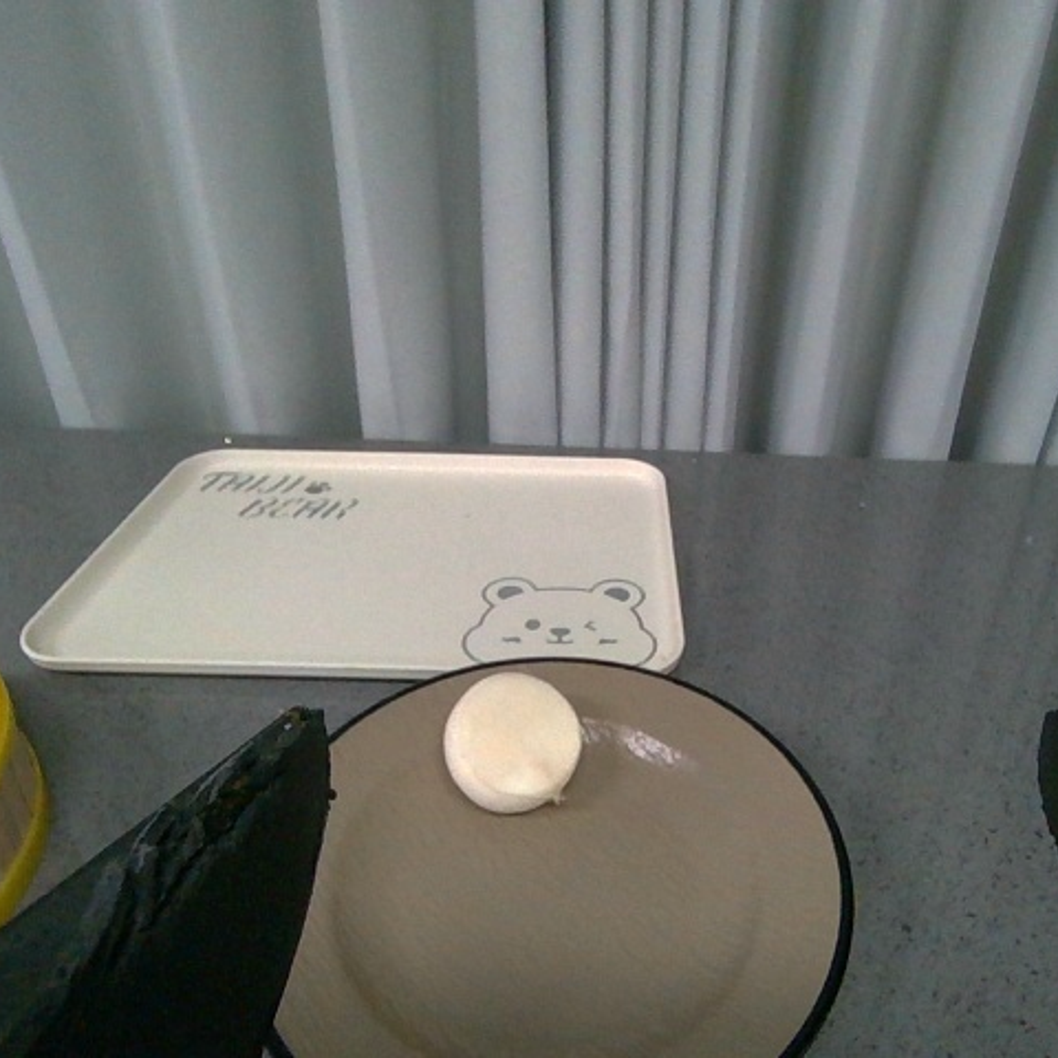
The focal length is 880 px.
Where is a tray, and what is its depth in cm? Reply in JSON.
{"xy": [263, 563], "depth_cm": 57.6}
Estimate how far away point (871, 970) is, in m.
0.33
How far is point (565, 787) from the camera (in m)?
0.39
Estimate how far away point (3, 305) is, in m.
0.72
